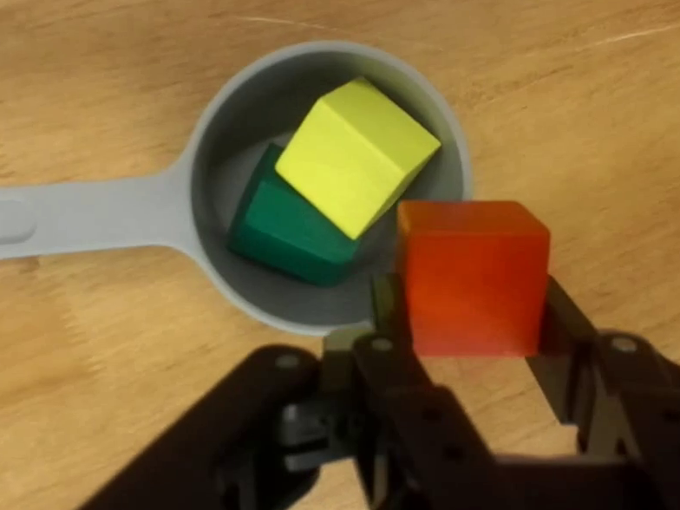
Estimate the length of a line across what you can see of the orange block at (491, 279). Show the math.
Physical size ≈ 3.4 cm
Opposite edges: (402, 279), (548, 279)
Size in pixels = 548 − 402 = 146 px
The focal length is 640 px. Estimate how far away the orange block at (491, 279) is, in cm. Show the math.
Depth = focal length × physical size / size in pixels = 640 × 3.4 / 146 = 14.9 cm
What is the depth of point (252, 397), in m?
0.108
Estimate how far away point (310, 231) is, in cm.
20.4
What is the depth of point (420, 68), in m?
0.244
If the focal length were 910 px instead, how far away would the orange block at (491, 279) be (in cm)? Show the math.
Depth = focal length × physical size / size in pixels = 910 × 3.4 / 146 = 21.2 cm
